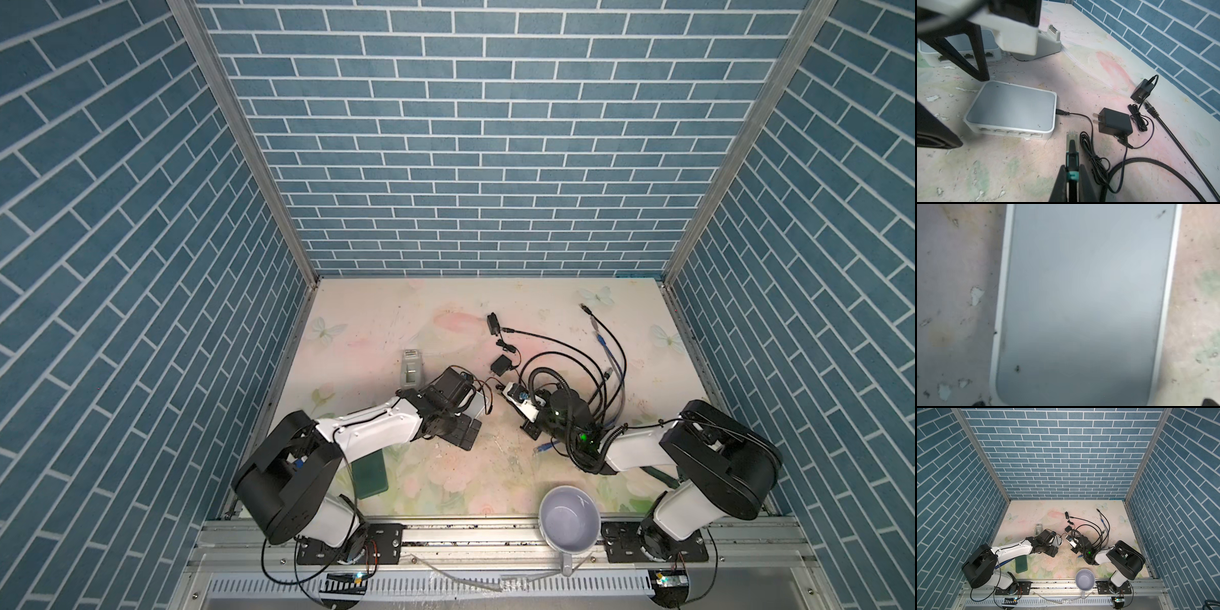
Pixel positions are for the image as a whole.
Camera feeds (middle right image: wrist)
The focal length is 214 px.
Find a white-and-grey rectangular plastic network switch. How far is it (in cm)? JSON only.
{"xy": [1085, 281], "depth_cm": 9.0}
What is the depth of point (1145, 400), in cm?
9.4
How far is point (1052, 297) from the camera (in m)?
0.088
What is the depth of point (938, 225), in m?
0.104
